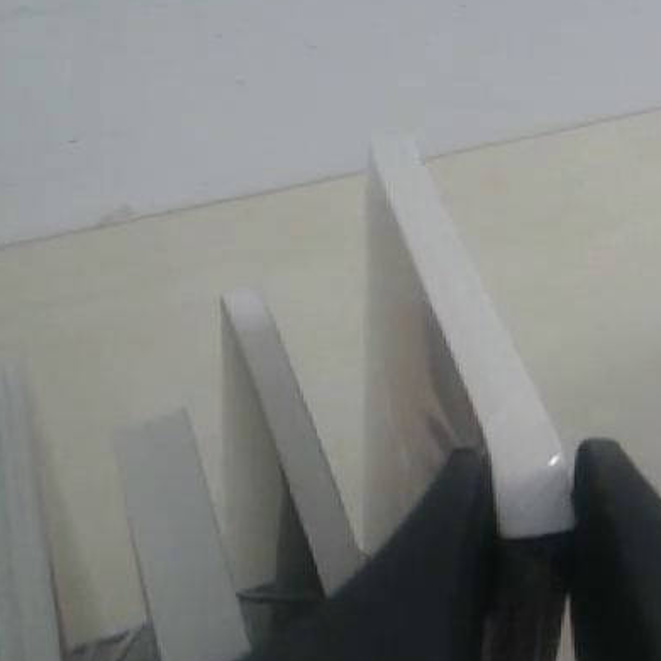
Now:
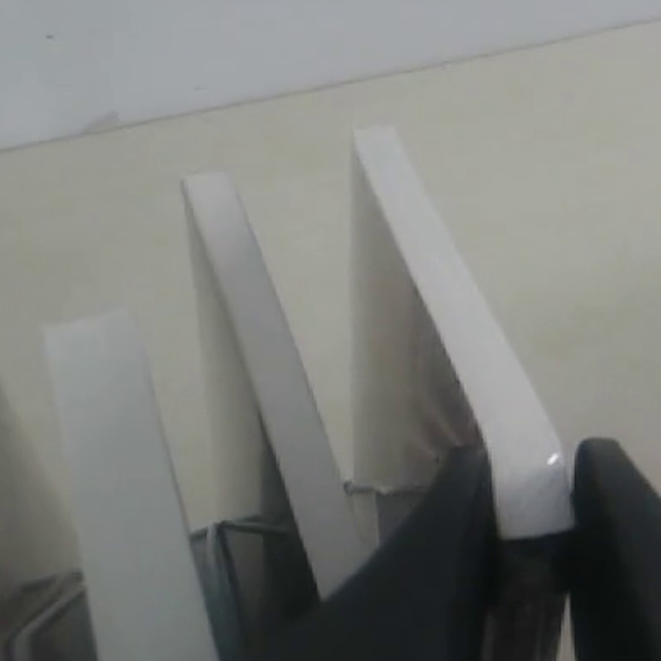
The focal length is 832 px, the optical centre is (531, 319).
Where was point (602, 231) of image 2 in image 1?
[581, 312]
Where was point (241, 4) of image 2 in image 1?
[250, 109]
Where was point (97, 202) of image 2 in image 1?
[112, 290]
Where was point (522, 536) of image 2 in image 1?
moved
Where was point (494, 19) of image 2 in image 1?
[479, 117]
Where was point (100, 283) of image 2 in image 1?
[116, 367]
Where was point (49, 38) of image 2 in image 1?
[74, 141]
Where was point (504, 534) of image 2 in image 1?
moved
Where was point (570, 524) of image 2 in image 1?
on the gripper
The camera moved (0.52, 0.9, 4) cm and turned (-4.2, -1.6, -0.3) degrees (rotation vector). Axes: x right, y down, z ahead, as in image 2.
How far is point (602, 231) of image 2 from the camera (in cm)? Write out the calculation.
In image 1: (581, 312)
Lens distortion: small
Corrected for the turn = (581, 312) rotated by (4.2, 1.6, 0.3) degrees = (605, 251)
Shift in y = 251 - 231 = 20 px
Pixels from centre = 251 - 319 = -68 px
Depth = (focal length × move down - pixels from centre × move ahead) / shift = (832 × 0.9 - (-68) × 4) / 20 = (748.8 - (-272)) / 20 = 1020.8 / 20 = 51.0 cm
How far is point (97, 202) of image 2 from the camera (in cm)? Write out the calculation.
In image 1: (112, 290)
Lens distortion: small
Corrected for the turn = (112, 290) rotated by (4.2, 1.6, 0.3) degrees = (139, 227)
Shift in x = 139 - 97 = 42 px
Pixels from centre = 139 - 531 = -392 px
Depth = (focal length × move right - pixels from centre × move ahead) / shift = (832 × 0.52 - (-392) × 4) / 42 = (432.64 - (-1568)) / 42 = 2000.64 / 42 = 47.6 cm
